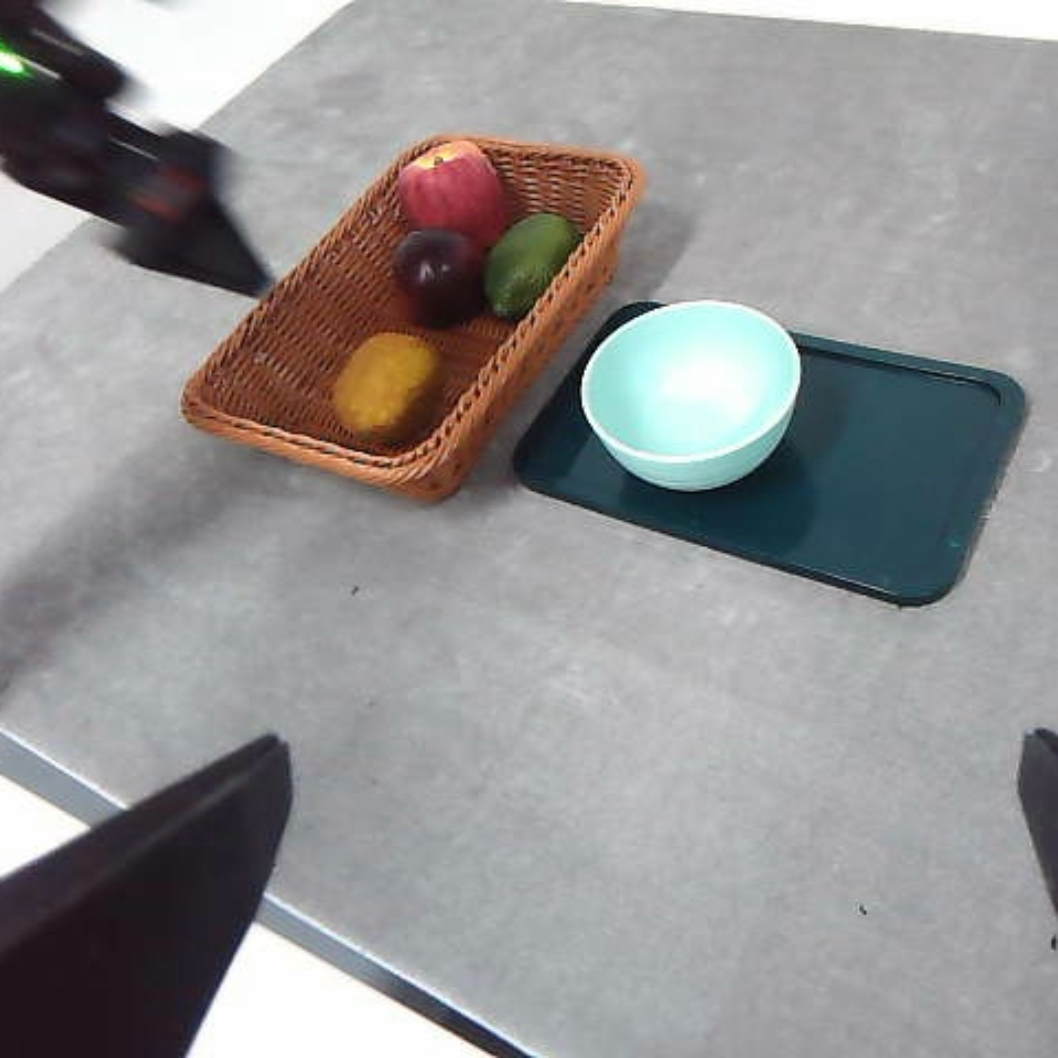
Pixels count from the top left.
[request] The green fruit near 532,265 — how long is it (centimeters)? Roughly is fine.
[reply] 8cm
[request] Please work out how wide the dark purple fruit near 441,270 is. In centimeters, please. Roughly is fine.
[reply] 5cm
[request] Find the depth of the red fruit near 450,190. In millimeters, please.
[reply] 661mm
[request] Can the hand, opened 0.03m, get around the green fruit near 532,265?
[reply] No
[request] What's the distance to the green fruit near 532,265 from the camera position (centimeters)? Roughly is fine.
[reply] 63cm
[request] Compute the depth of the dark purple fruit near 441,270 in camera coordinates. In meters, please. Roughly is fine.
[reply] 0.63m
